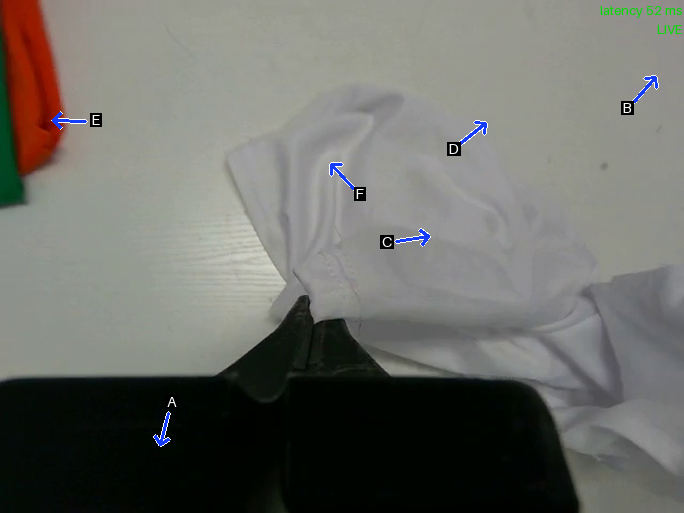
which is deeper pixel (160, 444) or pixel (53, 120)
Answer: pixel (53, 120)
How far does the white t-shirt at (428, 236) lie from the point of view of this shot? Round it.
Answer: 32cm
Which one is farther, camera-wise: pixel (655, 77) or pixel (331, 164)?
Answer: pixel (655, 77)
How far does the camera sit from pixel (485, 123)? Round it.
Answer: 37cm
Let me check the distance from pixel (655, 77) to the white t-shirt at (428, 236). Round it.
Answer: 30cm
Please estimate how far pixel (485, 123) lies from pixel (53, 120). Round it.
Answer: 36cm
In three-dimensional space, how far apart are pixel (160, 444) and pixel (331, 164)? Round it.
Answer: 32cm
